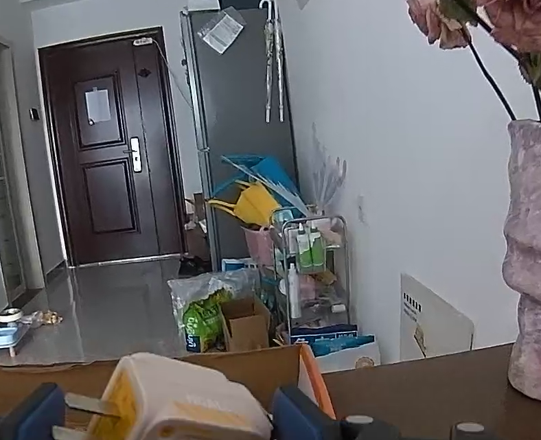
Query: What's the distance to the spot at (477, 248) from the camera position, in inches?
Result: 38.2
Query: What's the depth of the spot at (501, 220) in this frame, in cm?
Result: 87.5
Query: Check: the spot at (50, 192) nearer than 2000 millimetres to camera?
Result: No.
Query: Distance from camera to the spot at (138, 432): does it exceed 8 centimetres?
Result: Yes.
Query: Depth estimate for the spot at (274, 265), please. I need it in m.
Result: 2.254
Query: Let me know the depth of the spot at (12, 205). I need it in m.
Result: 3.552
